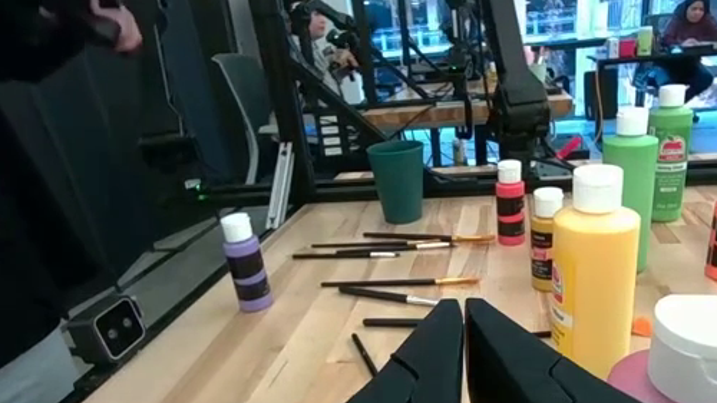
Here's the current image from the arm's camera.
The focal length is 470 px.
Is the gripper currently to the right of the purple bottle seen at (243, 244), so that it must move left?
Yep
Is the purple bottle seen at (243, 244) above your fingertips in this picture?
Yep
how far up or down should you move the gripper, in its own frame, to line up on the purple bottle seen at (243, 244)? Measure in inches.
Down: 4 in
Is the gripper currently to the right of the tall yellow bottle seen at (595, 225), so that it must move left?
Nope
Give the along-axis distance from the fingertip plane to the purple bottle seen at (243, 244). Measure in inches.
13 in
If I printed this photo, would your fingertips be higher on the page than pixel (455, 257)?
Nope
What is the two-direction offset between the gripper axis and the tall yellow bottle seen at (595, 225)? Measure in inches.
Right: 3 in, down: 1 in
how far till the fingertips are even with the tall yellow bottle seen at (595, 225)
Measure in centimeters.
15 cm
